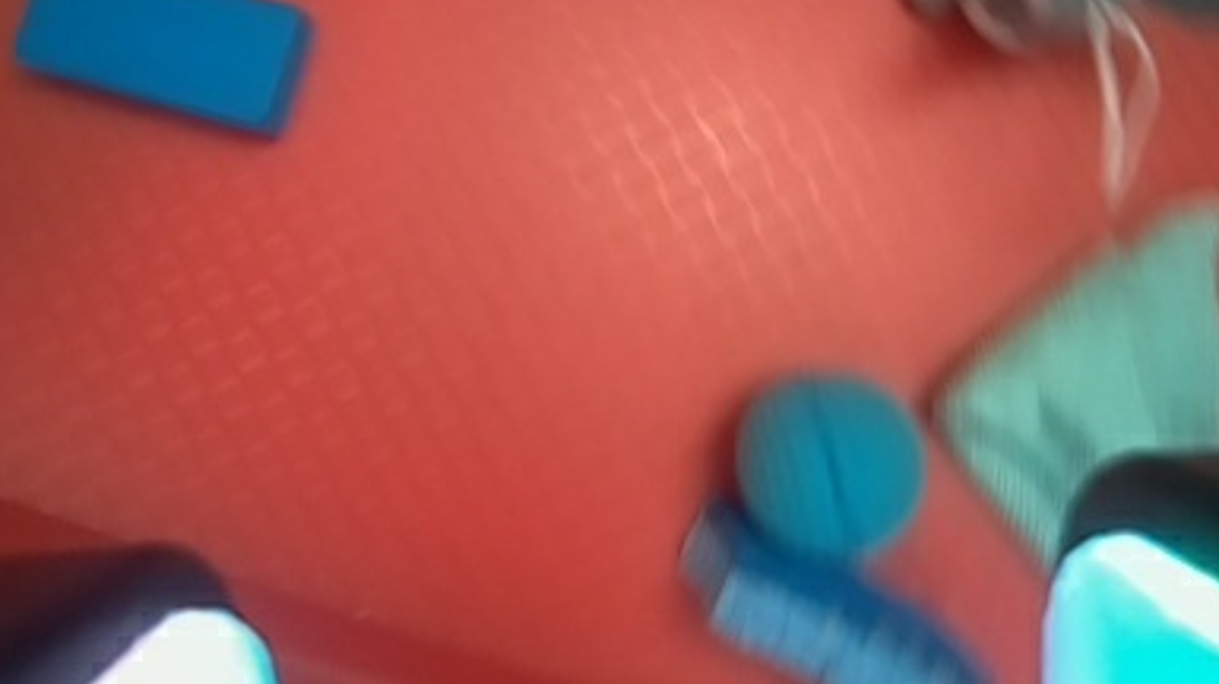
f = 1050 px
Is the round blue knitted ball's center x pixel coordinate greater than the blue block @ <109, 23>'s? yes
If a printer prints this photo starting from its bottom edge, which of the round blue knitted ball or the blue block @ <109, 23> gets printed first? the round blue knitted ball
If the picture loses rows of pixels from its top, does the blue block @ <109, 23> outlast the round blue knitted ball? no
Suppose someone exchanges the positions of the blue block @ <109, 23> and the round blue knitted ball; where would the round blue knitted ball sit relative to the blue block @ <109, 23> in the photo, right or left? left
